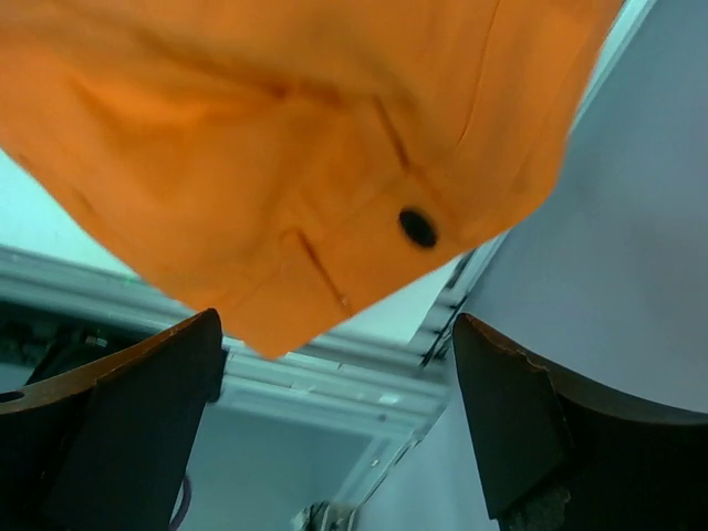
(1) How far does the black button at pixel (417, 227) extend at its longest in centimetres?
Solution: 2.3 centimeters
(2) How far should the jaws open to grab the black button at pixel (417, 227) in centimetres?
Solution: 1.3 centimeters
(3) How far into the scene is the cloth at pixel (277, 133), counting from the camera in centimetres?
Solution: 20.4 centimeters
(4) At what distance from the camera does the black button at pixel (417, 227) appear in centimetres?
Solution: 20.3 centimeters
